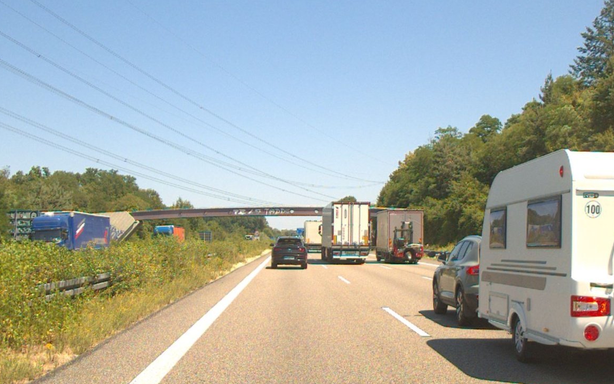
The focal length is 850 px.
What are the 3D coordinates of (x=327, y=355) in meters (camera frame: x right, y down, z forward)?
(0.28, 2.10, 11.46)

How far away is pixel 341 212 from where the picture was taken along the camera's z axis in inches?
2204

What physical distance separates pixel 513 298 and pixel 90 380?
5682 millimetres

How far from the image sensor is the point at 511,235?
11.8 m

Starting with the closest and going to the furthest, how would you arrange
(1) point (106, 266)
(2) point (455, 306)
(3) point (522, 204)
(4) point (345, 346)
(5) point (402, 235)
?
1. (3) point (522, 204)
2. (4) point (345, 346)
3. (2) point (455, 306)
4. (1) point (106, 266)
5. (5) point (402, 235)

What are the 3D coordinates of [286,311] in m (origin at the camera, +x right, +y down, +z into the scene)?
(-0.46, 2.50, 18.73)

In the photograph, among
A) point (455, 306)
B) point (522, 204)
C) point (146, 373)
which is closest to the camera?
point (146, 373)

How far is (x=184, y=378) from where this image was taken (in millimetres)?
9338

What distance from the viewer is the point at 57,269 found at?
14.6 metres

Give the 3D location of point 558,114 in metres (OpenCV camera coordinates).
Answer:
(21.23, -6.18, 72.33)

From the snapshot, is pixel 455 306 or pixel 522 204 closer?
pixel 522 204

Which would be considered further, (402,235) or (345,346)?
(402,235)

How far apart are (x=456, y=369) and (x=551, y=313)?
1316 mm

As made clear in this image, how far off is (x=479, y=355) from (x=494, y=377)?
194 centimetres

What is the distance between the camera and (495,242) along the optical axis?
1474 centimetres

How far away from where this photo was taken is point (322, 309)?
749 inches

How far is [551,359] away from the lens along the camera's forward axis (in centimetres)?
993

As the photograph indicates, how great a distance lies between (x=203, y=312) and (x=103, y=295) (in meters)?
2.49

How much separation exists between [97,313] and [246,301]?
6.64 meters

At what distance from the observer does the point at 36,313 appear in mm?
12626

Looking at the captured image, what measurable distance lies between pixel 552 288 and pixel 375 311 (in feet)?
29.4

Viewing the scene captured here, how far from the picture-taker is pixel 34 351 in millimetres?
10667

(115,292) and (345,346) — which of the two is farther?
(115,292)
